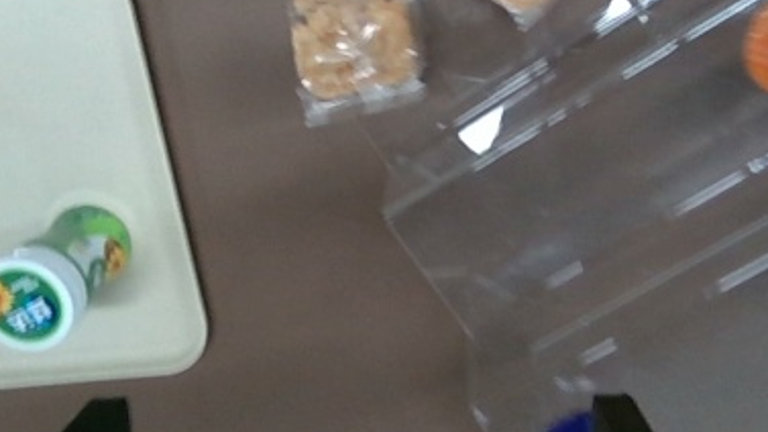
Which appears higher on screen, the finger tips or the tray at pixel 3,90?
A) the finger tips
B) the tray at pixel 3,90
B
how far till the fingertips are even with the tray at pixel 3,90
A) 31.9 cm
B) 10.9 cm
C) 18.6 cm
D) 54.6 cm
A
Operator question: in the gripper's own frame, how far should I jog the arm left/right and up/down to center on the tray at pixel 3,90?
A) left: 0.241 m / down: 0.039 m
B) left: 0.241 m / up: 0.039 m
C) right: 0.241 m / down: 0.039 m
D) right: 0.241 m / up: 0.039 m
B
